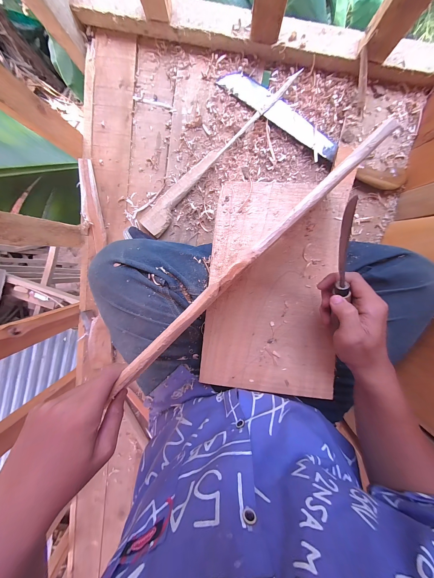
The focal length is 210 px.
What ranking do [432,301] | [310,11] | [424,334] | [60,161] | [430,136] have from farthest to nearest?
[310,11] → [60,161] → [430,136] → [424,334] → [432,301]

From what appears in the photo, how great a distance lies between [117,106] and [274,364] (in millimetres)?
602

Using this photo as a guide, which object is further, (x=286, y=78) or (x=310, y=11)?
(x=310, y=11)

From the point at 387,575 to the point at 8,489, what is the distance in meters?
0.285

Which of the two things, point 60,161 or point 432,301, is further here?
point 60,161

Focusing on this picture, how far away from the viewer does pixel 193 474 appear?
0.719 ft

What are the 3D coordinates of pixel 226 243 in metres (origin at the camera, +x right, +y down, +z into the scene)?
(0.015, -0.073, 0.340)

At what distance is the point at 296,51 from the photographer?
15.62 inches

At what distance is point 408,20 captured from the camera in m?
0.325

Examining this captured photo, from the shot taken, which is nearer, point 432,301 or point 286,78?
point 432,301

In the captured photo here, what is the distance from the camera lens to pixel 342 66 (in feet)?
1.338

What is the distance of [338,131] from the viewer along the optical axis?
0.447 meters

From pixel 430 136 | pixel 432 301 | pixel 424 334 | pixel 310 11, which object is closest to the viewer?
pixel 432 301

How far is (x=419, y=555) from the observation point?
15.4cm

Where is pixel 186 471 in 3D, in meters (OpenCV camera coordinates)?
(-0.033, 0.199, 0.230)

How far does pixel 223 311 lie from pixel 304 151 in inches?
15.66

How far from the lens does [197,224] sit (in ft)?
1.637

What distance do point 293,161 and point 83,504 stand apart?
117.1cm

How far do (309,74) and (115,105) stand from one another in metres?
0.404

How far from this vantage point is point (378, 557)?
15.4 centimetres

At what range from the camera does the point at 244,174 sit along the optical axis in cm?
47.0

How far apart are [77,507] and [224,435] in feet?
2.694

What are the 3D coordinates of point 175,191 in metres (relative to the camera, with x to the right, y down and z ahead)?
(-0.092, -0.217, 0.469)
